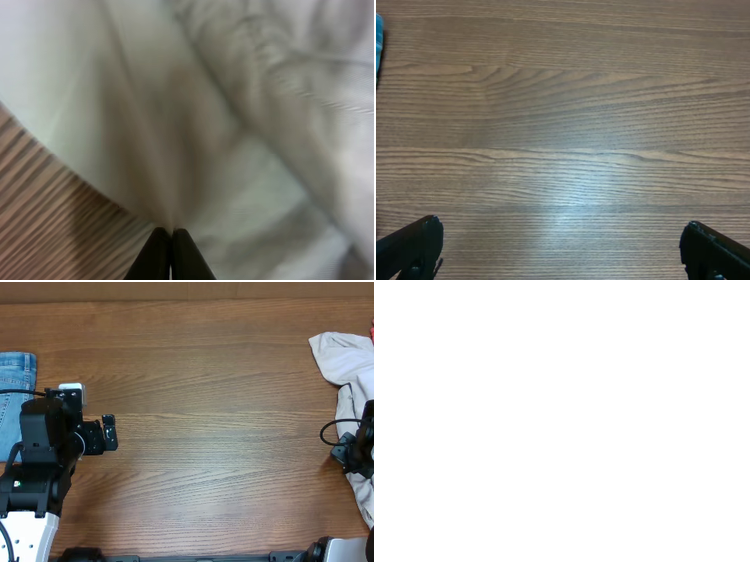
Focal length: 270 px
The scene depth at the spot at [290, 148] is 4.0 inches.
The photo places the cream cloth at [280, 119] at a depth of 3.9 inches.
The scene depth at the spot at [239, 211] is 4.2 inches.
